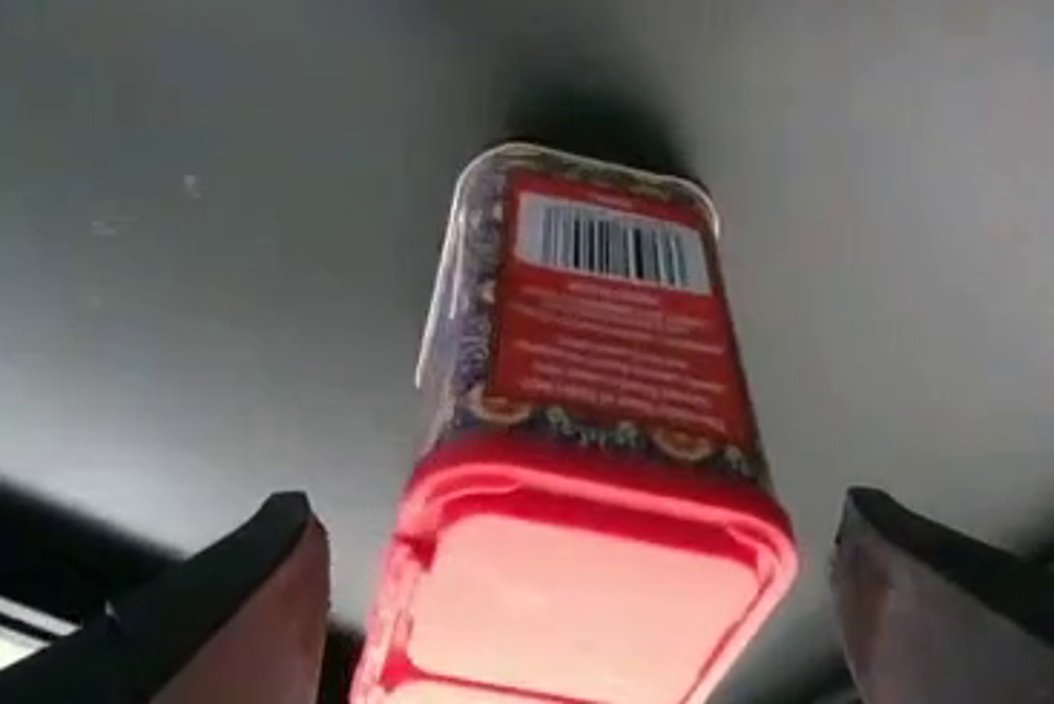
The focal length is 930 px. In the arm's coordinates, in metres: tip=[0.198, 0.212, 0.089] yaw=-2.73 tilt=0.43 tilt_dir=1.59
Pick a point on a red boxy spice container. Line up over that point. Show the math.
Red boxy spice container: pixel (575, 475)
Where the gripper would land: (577, 538)
Offset right in the picture ~ -0.001 m
Offset up in the picture ~ 0.007 m
Picture right, in the arm's axes = (cos(yaw), sin(yaw)) = (cos(-2.73), sin(-2.73)) = (-0.916, -0.400)
Picture up, in the arm's axes = (-sin(yaw), cos(yaw)) = (0.400, -0.916)
Move = offset right * picture right + offset up * picture up = -0.001 * (-0.916, -0.400) + 0.007 * (0.400, -0.916) = (0.004, -0.006) m
New position = tip + move = (0.198, 0.212) + (0.004, -0.006) = (0.202, 0.206) m
Length of the move = sqrt(0.004**2 + (-0.006)**2) = 0.007 m
Lined up before moving (within 0.02 m)? 0.007 < 0.02, so yes
